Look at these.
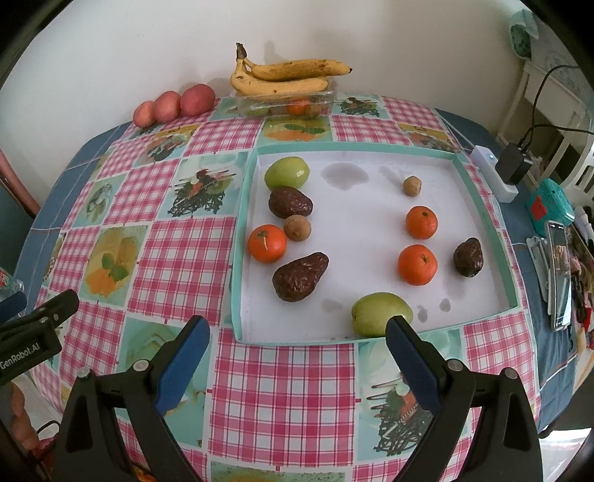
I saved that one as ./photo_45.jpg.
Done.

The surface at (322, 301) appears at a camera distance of 19.4 centimeters.
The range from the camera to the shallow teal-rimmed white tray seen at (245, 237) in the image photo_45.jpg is 21.4 centimeters.
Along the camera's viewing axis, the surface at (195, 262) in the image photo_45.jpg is 21.9 centimeters out.
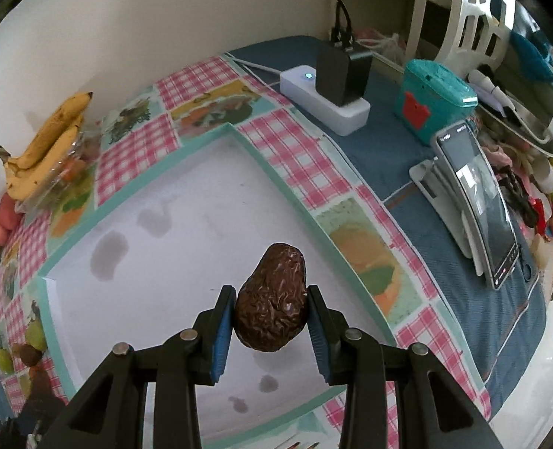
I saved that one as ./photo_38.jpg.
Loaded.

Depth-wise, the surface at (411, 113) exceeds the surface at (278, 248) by 9.0 centimeters.
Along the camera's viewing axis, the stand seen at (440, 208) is 17.6 centimeters out.
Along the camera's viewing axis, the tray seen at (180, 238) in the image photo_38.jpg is 17.9 centimeters out.
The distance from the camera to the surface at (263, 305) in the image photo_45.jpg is 19.4 centimeters.
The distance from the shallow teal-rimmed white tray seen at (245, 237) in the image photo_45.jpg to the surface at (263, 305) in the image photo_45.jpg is 6.6 centimeters.
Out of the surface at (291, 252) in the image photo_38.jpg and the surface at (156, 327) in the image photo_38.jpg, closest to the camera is the surface at (291, 252) in the image photo_38.jpg.
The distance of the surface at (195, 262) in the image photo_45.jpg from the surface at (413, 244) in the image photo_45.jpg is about 22.6 centimeters.
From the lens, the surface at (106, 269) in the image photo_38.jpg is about 17.2 centimeters away.
